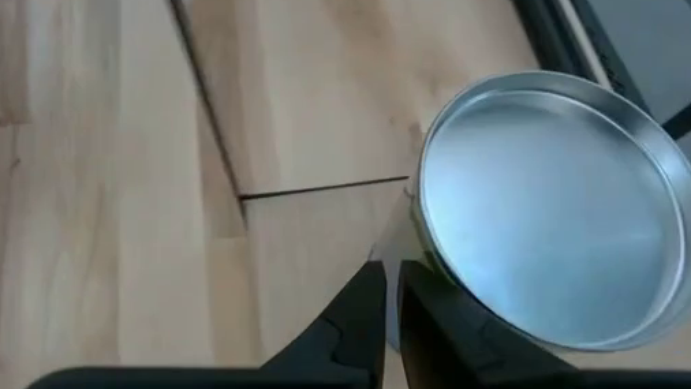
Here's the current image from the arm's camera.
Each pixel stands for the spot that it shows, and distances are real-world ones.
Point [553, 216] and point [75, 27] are 30.3 centimetres apart.
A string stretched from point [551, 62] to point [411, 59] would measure 9.3 centimetres.
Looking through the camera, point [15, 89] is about 26.1 centimetres away.
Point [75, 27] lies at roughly 28.3 centimetres from the camera.
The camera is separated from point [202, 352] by 21.2 centimetres.
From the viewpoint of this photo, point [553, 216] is 11.0 centimetres away.
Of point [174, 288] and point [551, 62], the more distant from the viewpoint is point [551, 62].
